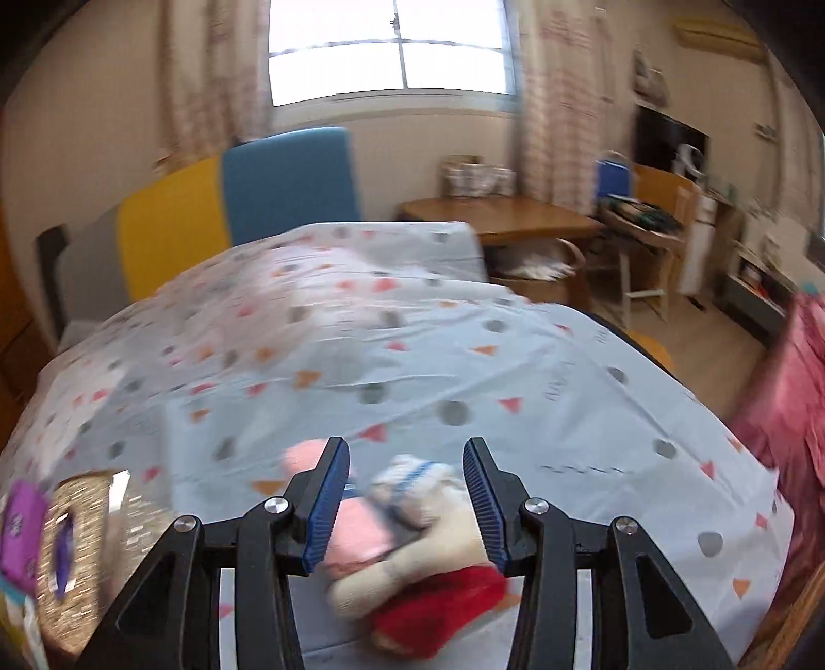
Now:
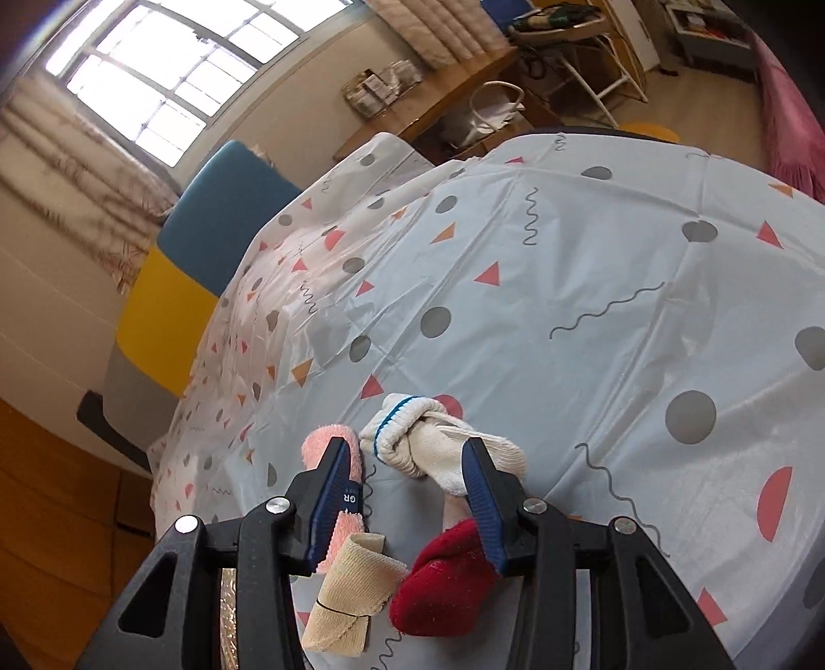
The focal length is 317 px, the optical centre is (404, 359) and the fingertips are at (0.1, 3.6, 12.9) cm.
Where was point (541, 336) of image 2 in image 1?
[534, 466]
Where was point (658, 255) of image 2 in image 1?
[632, 452]
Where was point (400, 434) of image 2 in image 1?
[427, 488]
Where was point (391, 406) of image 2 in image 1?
[414, 464]
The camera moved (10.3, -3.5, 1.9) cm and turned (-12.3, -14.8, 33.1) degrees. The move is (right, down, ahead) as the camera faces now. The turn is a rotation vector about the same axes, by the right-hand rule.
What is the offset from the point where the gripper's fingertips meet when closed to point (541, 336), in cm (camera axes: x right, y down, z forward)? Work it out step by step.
In image 1: (534, 466)
Lens distortion: too large to triangulate
Depth ≈ 20.4 cm
Right of the camera ≈ 9.4 cm
Down from the camera ≈ -1.6 cm
From the fingertips = (right, down, depth) − fingertips = (9.4, -1.6, 20.4) − (0.1, 3.6, 12.9) = (9.3, -5.2, 7.5) cm
If I closed now, would that point be between the fingertips? no
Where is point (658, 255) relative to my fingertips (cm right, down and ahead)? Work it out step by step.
In image 1: (632, 452)
Lens distortion: too large to triangulate
Depth ≈ 15.8 cm
Right of the camera ≈ 17.6 cm
Down from the camera ≈ -7.2 cm
From the fingertips = (right, down, depth) − fingertips = (17.6, -7.2, 15.8) − (0.1, 3.6, 12.9) = (17.5, -10.8, 2.9) cm
If I closed now, would that point be between the fingertips? no
